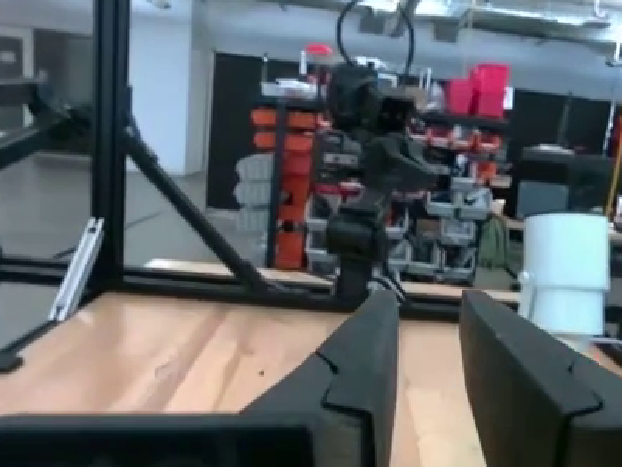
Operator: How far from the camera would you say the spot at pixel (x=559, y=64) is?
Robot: About 180.7in
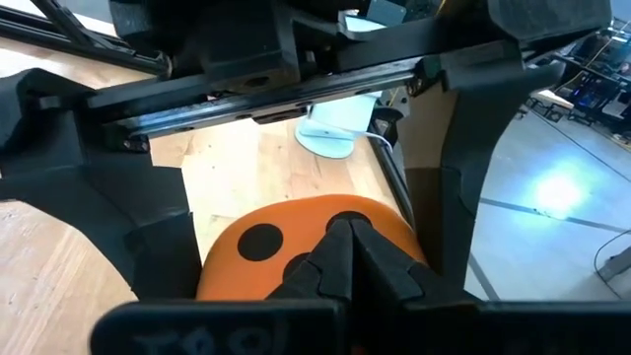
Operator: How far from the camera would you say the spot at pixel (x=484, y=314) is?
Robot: About 1.3in
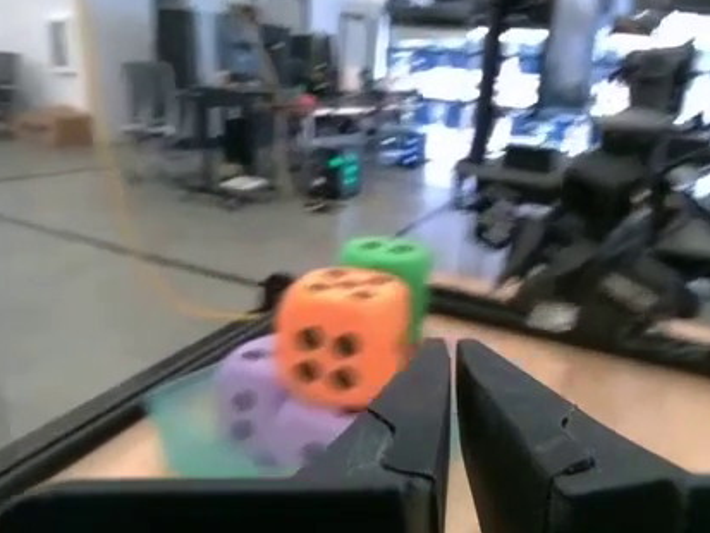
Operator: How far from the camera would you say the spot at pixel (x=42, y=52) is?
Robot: About 226.8in
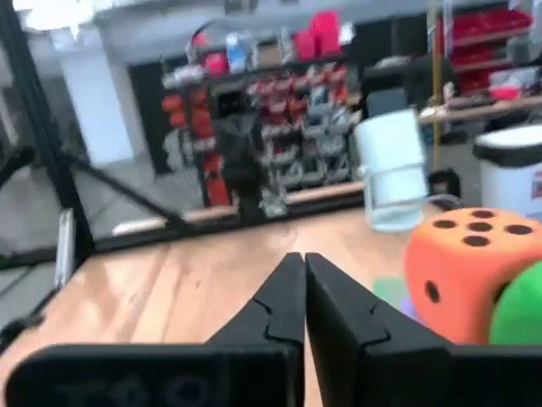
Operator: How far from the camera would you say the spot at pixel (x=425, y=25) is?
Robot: About 174.1in
